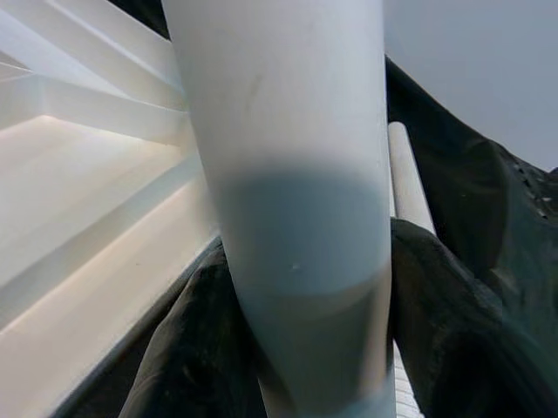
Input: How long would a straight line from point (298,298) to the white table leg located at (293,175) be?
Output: Around 2.3 centimeters.
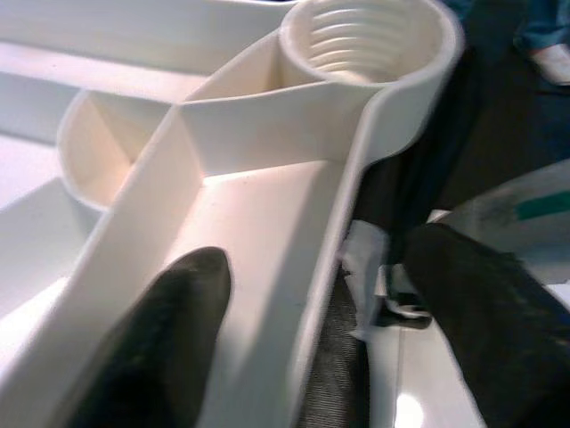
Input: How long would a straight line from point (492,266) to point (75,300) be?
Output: Around 10.1 centimeters.
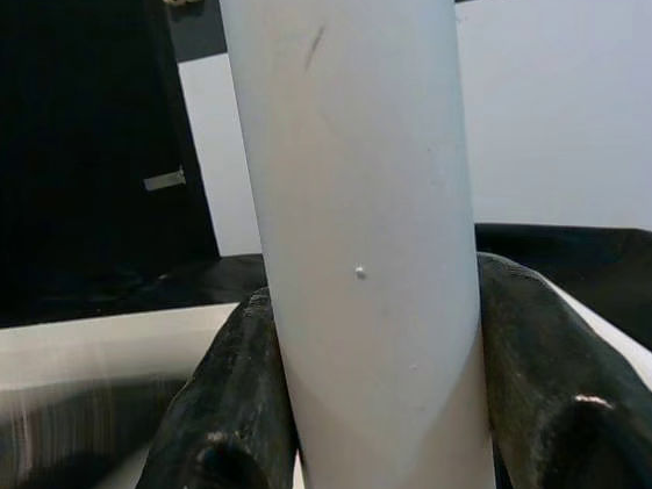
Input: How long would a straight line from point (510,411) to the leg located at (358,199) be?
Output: Around 3.6 centimeters.
